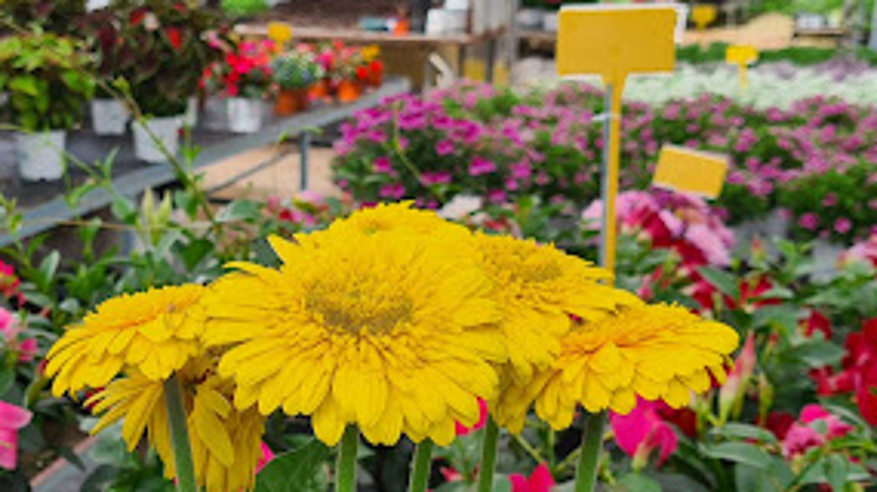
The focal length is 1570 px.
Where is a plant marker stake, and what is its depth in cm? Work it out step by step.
Location: (613, 66)
Opposite edges: (607, 269), (616, 7)
Apparent size = sqrt((616 - 607)^2 + (269 - 7)^2) = 262 px
Real size ≈ 21.0 cm
Depth = focal length * real size / apparent size = 1570 * 21.0 / 262 = 125.8 cm
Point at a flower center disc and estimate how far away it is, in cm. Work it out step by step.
Location: (358, 305)
Opposite edges: (309, 299), (410, 315)
Apparent size = sqrt((410 - 309)^2 + (315 - 299)^2) = 102 px
Real size ≈ 3.6 cm
Depth = focal length * real size / apparent size = 1570 * 3.6 / 102 = 55.4 cm
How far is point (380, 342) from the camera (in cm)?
54.5
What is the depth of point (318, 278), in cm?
56.3
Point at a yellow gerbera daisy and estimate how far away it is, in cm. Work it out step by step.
Location: (361, 336)
Opposite edges: (210, 324), (503, 345)
Apparent size = sqrt((503 - 210)^2 + (345 - 324)^2) = 294 px
Real size ≈ 10.2 cm
Depth = focal length * real size / apparent size = 1570 * 10.2 / 294 = 54.5 cm
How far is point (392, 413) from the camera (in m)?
0.533
